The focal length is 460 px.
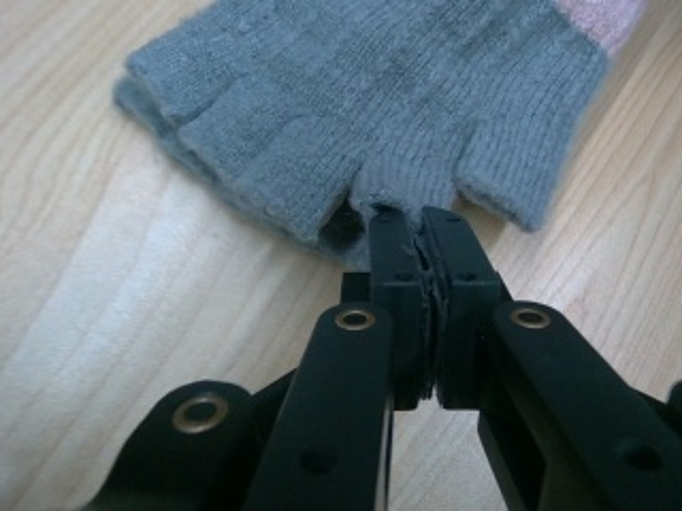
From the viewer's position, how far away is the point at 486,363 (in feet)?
0.259

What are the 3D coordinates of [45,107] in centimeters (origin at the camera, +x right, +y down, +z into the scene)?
(-8.8, -4.4, 14.5)

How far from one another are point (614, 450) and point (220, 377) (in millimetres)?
98

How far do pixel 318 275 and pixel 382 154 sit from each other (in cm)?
3.8

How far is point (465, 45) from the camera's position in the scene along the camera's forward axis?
135 mm

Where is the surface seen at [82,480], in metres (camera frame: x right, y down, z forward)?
(-0.062, 0.054, 0.116)

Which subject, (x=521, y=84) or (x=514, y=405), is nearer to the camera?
(x=514, y=405)

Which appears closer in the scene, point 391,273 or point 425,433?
point 391,273

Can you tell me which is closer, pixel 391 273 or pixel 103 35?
pixel 391 273

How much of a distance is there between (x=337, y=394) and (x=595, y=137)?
139 mm

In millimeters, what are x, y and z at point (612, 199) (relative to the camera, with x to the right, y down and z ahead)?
(90, -19, 144)

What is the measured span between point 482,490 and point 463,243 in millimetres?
70

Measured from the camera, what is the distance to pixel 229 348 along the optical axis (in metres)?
0.126

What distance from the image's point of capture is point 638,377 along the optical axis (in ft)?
0.419

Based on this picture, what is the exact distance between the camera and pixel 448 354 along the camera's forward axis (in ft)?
0.269

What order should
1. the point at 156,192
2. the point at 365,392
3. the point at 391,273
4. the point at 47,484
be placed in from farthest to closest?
1. the point at 156,192
2. the point at 47,484
3. the point at 391,273
4. the point at 365,392

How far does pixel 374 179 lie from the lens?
0.365 ft

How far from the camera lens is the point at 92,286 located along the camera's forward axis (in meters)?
0.130

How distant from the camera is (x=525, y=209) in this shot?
11.0cm

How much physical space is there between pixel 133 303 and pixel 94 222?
26 mm

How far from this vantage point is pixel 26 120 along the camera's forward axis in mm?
143

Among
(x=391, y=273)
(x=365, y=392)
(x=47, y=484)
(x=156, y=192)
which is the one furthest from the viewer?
(x=156, y=192)

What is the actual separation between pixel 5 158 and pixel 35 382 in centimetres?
6.5
